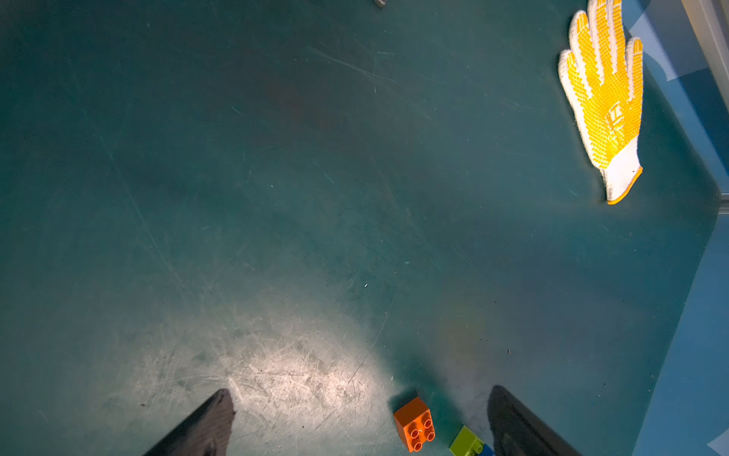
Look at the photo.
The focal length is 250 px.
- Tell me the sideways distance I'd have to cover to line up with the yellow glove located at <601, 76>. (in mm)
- 269 mm right
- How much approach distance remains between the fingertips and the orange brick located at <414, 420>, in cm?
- 8.1 cm
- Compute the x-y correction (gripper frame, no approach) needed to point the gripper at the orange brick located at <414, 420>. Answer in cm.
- 5.1 cm right / 16.4 cm down
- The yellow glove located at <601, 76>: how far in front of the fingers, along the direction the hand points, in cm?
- 26.9 cm
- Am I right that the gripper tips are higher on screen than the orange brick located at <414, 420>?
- yes
